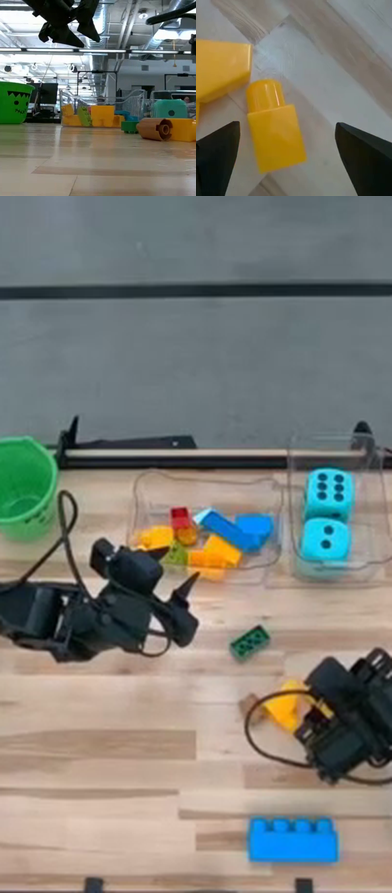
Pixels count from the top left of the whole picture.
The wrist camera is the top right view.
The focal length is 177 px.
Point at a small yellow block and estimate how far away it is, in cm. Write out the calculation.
Pixel: (274, 126)
Endpoints: (262, 79), (284, 167)
Apparent size = √((284 − 262)² + (167 − 79)²) = 91 px
Real size ≈ 5.9 cm
Depth = focal length × real size / apparent size = 177 × 5.9 / 91 = 11.5 cm
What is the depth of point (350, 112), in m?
0.15
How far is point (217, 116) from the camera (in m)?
0.14
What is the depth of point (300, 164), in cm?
14.4
